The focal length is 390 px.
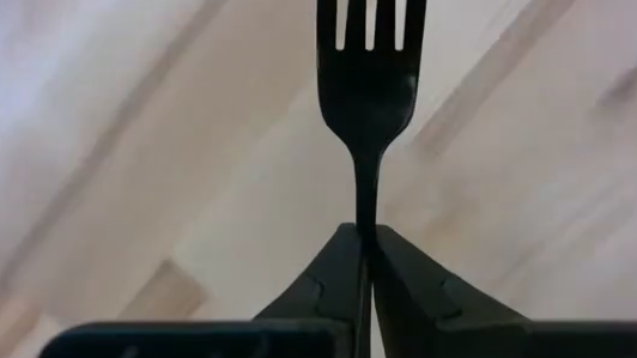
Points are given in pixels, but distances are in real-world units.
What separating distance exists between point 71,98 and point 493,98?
0.163 m

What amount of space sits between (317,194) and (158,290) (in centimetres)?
7.5

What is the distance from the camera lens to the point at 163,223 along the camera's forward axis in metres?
0.155

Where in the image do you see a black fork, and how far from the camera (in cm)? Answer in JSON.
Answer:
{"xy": [369, 61], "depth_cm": 9.1}

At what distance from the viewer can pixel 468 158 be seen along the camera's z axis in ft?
0.470

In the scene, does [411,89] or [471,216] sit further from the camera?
[471,216]

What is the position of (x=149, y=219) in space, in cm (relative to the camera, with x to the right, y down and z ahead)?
(-6.7, 1.6, 15.6)

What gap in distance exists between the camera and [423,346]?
6.2 cm

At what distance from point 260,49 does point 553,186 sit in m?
0.121

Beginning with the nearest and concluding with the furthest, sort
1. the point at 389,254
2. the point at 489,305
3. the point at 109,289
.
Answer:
the point at 489,305, the point at 389,254, the point at 109,289

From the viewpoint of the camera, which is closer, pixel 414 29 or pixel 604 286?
pixel 414 29

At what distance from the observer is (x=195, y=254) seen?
0.510 feet

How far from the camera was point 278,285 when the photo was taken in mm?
154

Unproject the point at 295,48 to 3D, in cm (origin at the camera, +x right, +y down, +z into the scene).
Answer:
(-0.9, -4.9, 14.5)

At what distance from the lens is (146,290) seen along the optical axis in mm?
159

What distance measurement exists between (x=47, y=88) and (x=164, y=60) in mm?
49

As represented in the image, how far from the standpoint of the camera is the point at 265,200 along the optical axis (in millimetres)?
151

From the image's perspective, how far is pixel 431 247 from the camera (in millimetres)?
147
